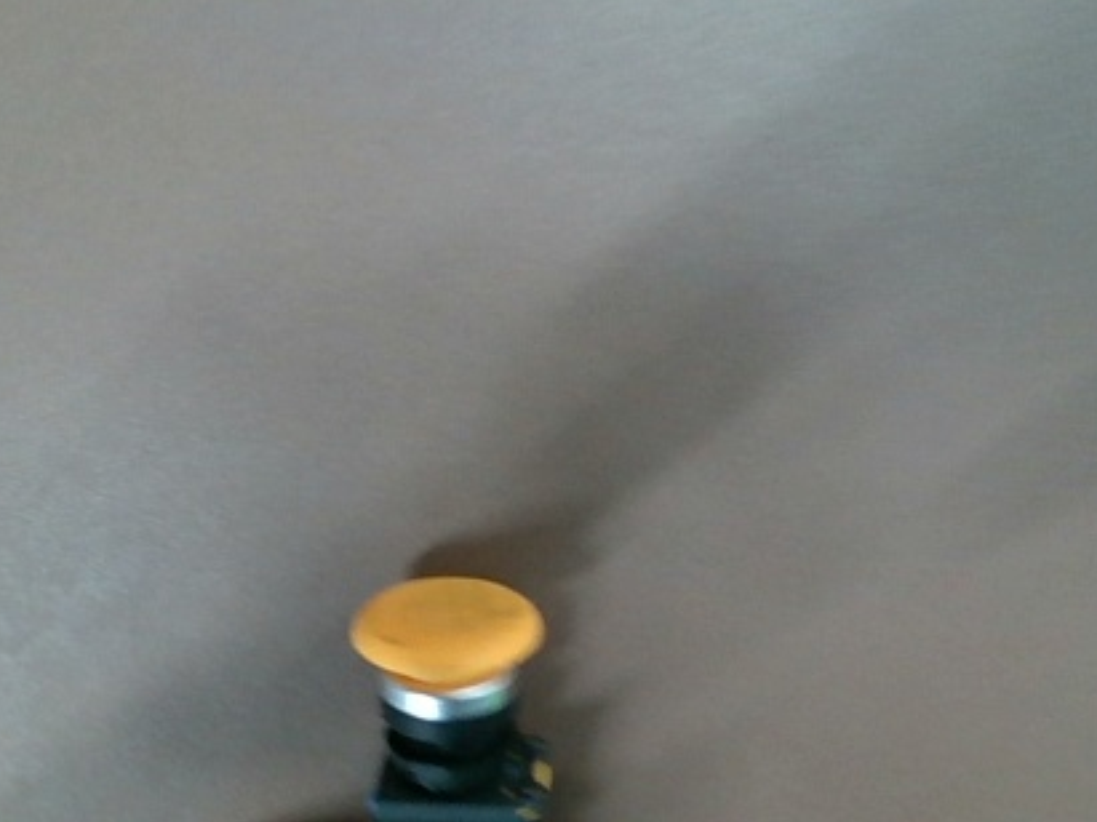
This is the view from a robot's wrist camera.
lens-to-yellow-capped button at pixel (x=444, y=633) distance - 21.1 cm
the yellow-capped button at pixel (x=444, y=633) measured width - 4.0 cm
